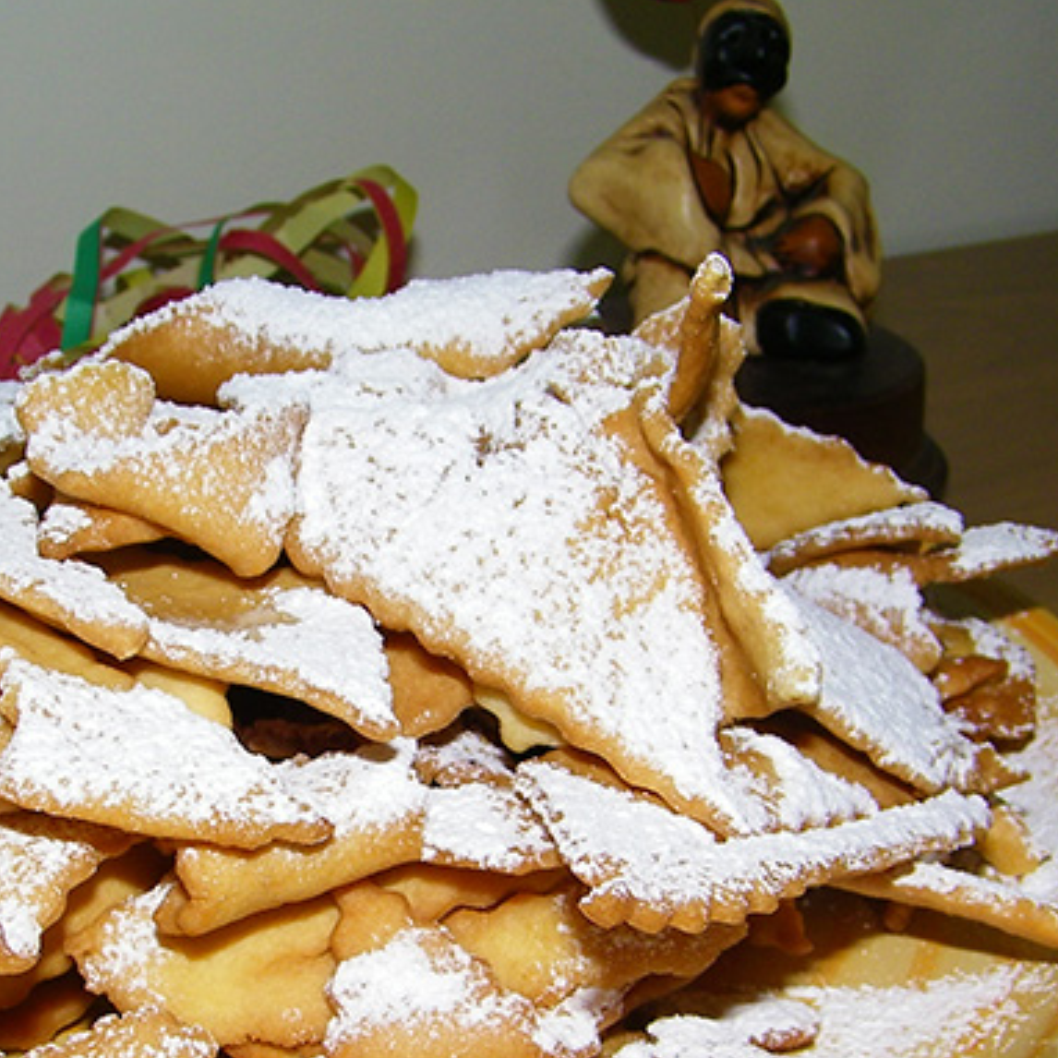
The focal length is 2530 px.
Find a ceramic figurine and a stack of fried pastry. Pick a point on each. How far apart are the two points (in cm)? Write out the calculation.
Ceramic figurine: pixel (740, 195), depth: about 56.6 cm
Stack of fried pastry: pixel (220, 815), depth: about 36.4 cm
Gap in the image plane: about 17.7 cm
Depth gap = 56.6 - 36.4 = 20.2 cm
Straight-line distance = sqrt(gap in the image plane^2 + depth gap^2) = sqrt(17.7^2 + 20.2^2) = 26.9 cm
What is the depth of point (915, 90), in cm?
79.6
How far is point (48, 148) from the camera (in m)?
0.643
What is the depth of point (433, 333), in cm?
42.2
